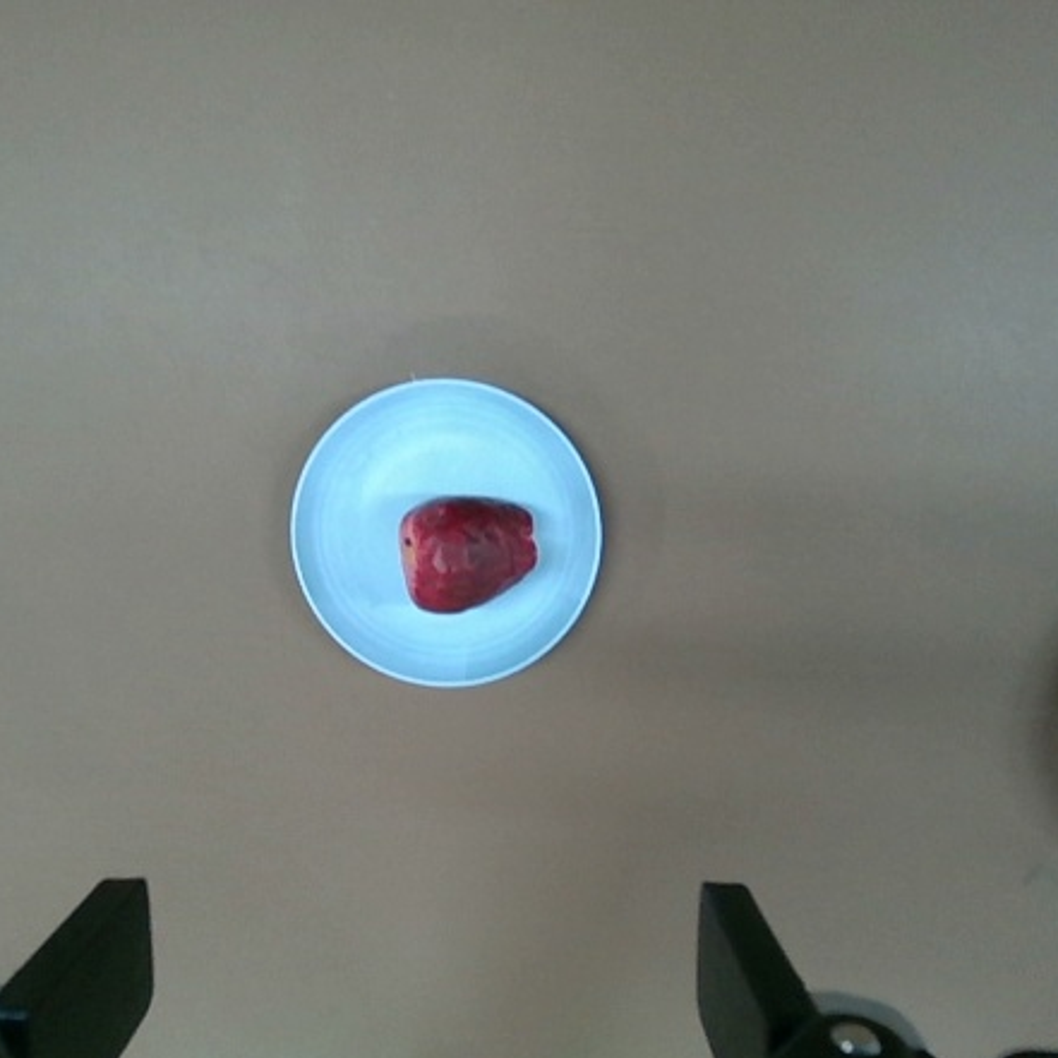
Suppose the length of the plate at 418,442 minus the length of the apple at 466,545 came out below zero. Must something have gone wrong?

Yes

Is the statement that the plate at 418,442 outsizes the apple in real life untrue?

No

